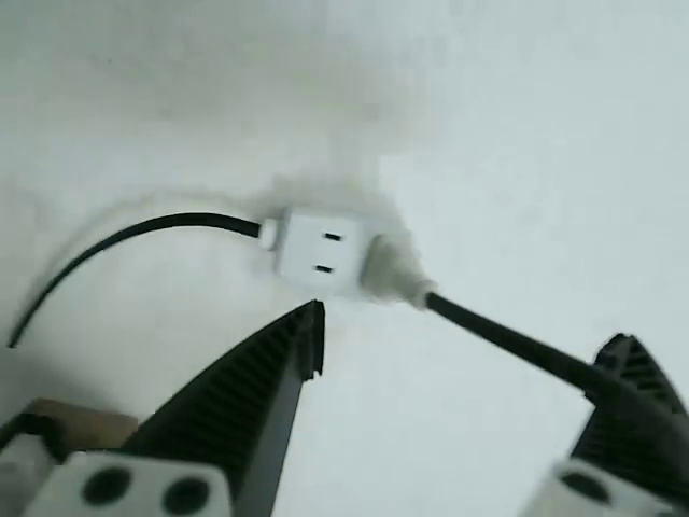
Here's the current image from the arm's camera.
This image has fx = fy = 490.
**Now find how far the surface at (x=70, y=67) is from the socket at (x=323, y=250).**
Close to 4.3 inches.

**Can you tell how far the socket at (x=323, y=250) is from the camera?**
Roughly 7.0 inches from the viewpoint.

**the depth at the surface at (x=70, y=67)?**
The surface at (x=70, y=67) sits about 6.8 inches away.

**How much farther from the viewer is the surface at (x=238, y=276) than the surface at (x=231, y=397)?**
The surface at (x=238, y=276) is farther by 4.3 inches.

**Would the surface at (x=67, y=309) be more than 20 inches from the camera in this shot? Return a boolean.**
false

